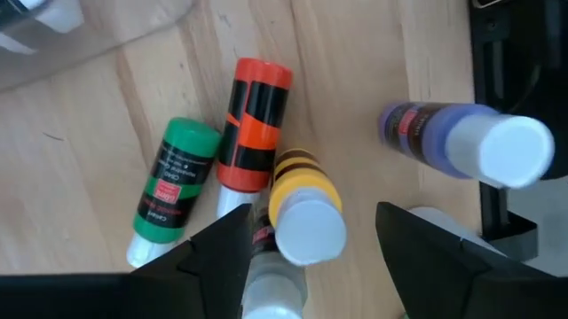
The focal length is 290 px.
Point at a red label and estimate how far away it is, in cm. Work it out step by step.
Position in the image: (169, 189)
Opposite edges: (156, 188), (177, 196)
Size in the image = sqrt((177 - 156)^2 + (196 - 188)^2) = 22 px
Actual size: about 1.3 cm
Distance = focal length * actual size / size in the image = 290 * 1.3 / 22 = 17.1 cm
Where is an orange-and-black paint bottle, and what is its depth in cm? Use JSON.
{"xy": [253, 124], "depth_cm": 15.8}
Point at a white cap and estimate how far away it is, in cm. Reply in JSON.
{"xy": [302, 208], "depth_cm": 10.5}
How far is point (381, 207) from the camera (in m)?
0.103
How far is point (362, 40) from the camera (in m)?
0.180
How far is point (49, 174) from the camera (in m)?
0.194
